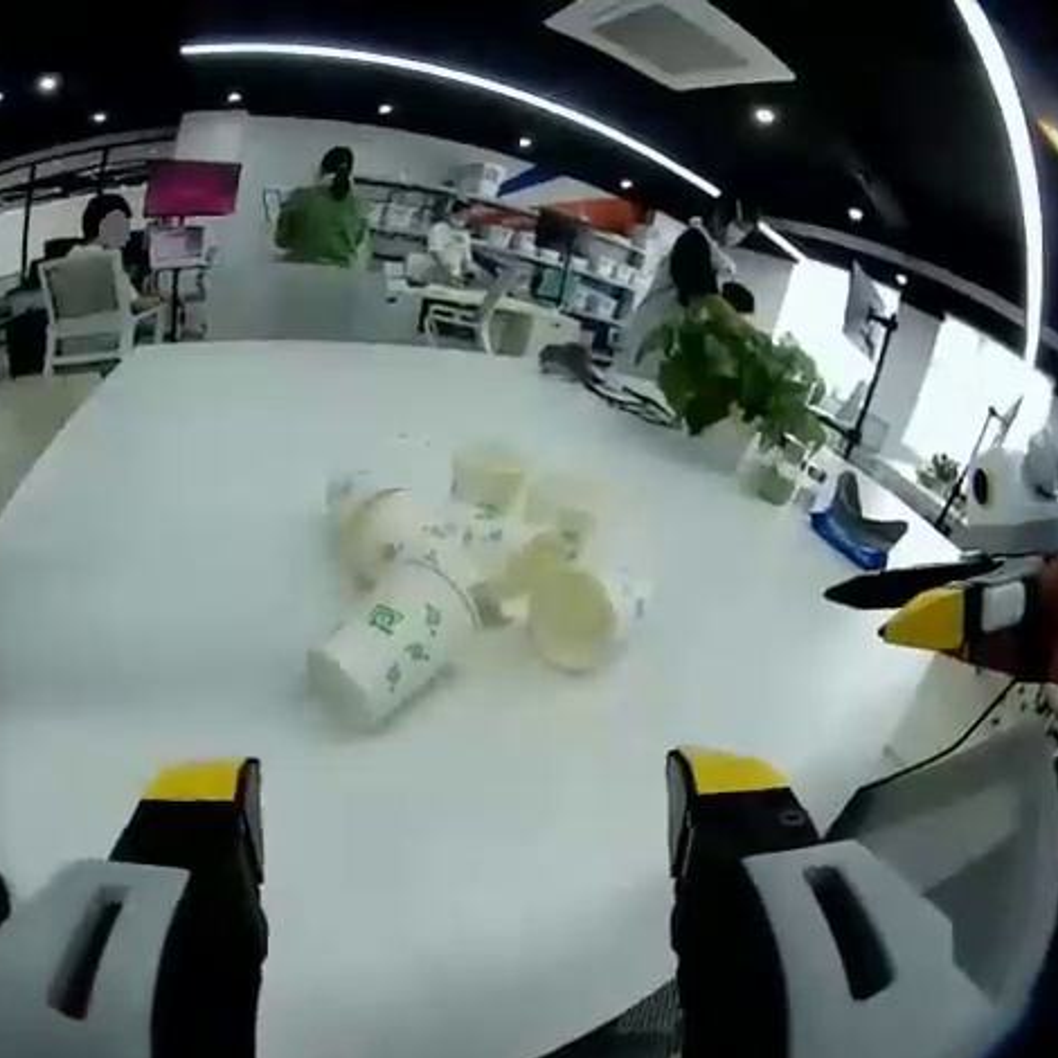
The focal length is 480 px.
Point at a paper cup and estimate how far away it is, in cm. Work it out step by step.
Position in the image: (415, 624)
Edges: (333, 706), (454, 581)
Size in pixels = sqrt((454 - 333)**2 + (706 - 581)**2) = 174 px
True size ~ 10.0 cm
Depth = focal length * true size / size in pixels = 480 * 10.0 / 174 = 27.6 cm
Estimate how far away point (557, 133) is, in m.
3.676
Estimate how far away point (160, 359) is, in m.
0.764
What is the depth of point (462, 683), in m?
0.297
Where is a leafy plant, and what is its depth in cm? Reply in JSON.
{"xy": [725, 370], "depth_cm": 67.0}
